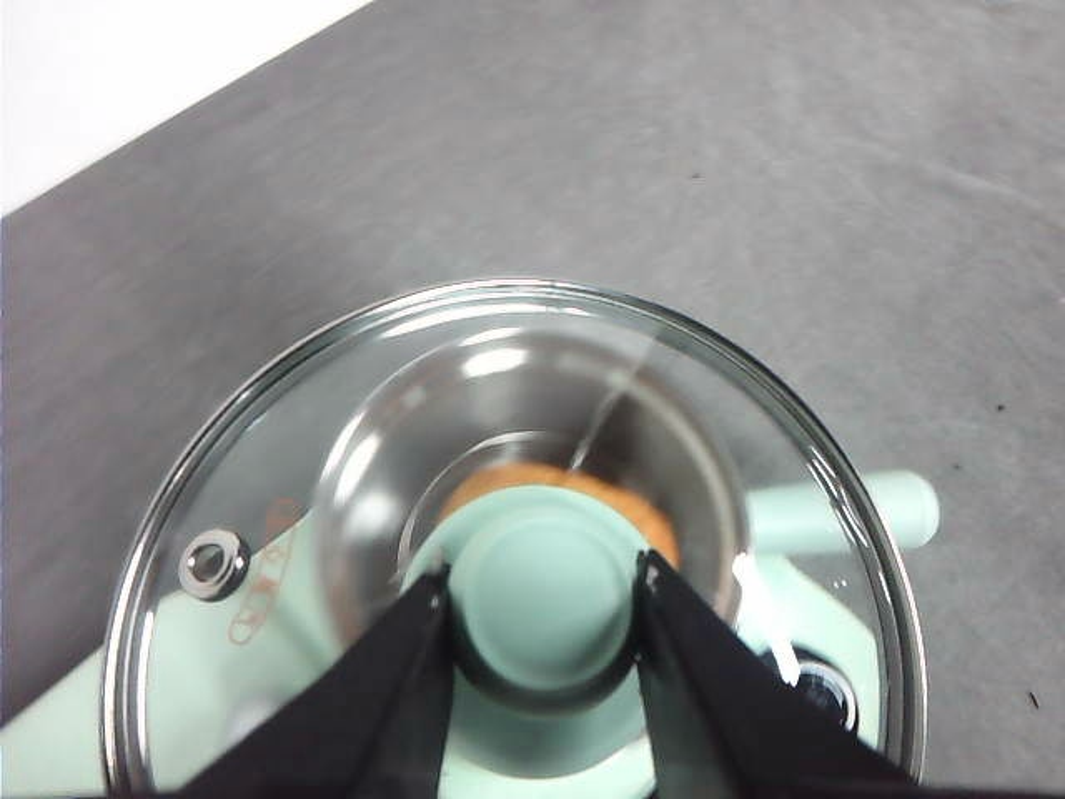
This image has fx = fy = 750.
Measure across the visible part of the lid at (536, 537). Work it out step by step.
Actual span ≈ 15.5 cm
Endpoints: (138, 537), (886, 537)
Span in the image = 886 - 138 = 748 px
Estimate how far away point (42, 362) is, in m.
0.443
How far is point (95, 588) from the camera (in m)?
0.386
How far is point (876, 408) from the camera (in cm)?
45.4
